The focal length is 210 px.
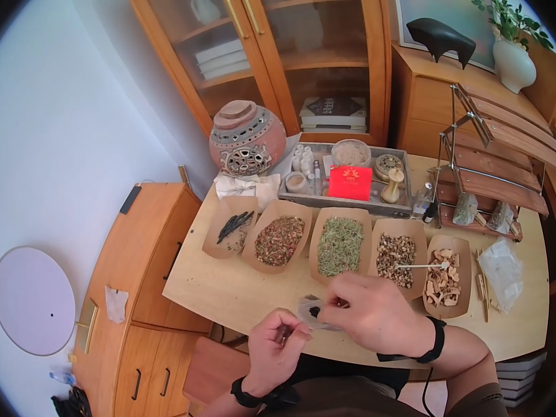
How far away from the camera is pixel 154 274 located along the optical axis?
67.6cm

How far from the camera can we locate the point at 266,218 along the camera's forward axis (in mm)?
496

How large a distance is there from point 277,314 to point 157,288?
65.4 cm

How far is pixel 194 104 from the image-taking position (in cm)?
77.2

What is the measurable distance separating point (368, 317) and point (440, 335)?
127 mm

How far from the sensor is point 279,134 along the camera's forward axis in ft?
1.712

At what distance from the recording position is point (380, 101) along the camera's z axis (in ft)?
1.910

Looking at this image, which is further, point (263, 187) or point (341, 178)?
point (263, 187)

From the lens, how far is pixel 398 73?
0.518 m

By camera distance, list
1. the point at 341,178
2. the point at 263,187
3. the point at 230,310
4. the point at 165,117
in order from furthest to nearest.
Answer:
the point at 165,117
the point at 263,187
the point at 341,178
the point at 230,310

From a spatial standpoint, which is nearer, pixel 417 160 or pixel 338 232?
pixel 338 232

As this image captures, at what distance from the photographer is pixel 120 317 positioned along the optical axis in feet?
1.833

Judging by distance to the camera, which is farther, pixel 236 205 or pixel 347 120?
pixel 347 120

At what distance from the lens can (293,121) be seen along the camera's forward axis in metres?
0.763

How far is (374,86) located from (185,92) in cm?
70.8

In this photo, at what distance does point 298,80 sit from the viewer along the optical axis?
802 millimetres

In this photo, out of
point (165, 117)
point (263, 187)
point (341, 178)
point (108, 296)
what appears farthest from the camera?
point (165, 117)

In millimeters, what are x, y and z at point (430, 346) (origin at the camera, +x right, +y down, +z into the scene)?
(190, 169, 172)

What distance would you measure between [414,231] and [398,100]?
19.88 inches

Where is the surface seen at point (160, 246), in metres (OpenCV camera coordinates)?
(-0.436, 0.138, 0.702)

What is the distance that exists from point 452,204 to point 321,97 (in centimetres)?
71.3

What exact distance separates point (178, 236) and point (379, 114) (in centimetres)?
88.4

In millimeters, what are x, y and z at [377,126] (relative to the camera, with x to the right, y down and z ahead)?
(355, -296, 671)
